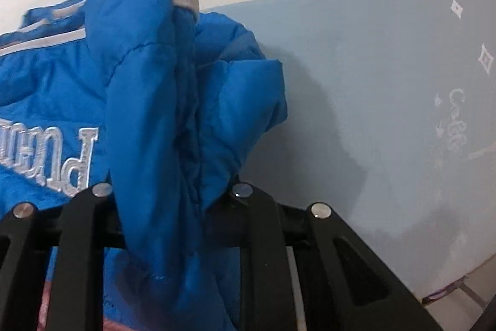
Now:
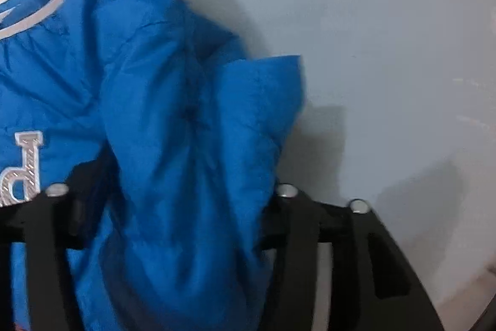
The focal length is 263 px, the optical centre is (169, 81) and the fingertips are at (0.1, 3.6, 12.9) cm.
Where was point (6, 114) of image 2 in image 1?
[74, 110]
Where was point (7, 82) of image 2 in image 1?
[77, 80]
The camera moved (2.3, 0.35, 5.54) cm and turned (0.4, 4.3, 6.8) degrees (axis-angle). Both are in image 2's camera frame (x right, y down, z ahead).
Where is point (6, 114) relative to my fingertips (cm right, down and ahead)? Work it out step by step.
In image 1: (74, 110)
Lens distortion: too large to triangulate
Depth by eye ≈ 14.4 cm
Right of the camera ≈ -10.5 cm
Down from the camera ≈ 2.1 cm
Offset = (right, down, depth) - fingertips = (-10.5, 2.1, 14.4) - (0.1, 3.6, 12.9) = (-10.6, -1.5, 1.5) cm
Between the fingers? no
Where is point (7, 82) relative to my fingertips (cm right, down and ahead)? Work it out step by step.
In image 1: (77, 80)
Lens distortion: too large to triangulate
Depth by eye ≈ 15.1 cm
Right of the camera ≈ -10.8 cm
Down from the camera ≈ 0.1 cm
Offset = (right, down, depth) - fingertips = (-10.8, 0.1, 15.1) - (0.1, 3.6, 12.9) = (-10.9, -3.5, 2.2) cm
Between the fingers? no
